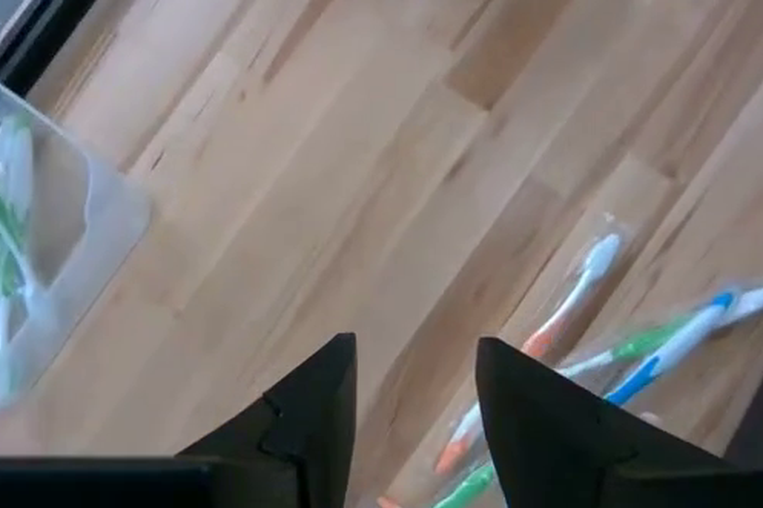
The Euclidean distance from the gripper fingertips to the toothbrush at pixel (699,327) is 0.27 m.
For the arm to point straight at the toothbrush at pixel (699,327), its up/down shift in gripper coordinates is 0.07 m down.
